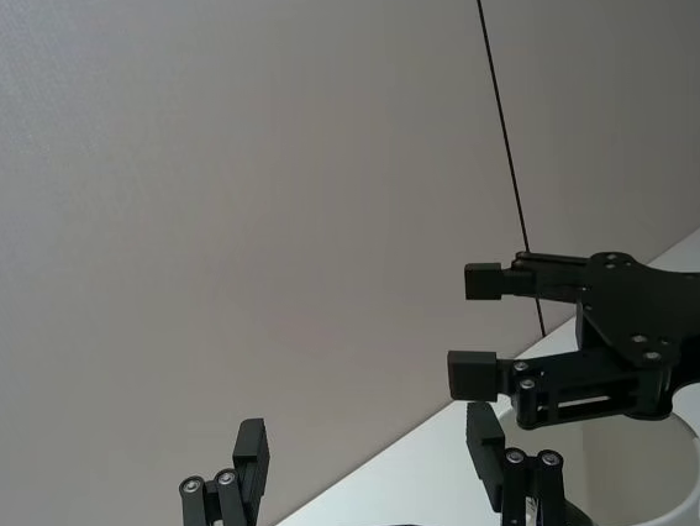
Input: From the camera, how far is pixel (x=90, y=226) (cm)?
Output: 29.0 centimeters
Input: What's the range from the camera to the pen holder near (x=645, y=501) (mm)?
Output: 226 millimeters
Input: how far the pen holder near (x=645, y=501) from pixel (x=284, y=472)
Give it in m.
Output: 0.244 meters
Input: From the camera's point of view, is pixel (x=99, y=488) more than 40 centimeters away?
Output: no
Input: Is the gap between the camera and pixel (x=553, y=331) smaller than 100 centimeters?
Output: yes
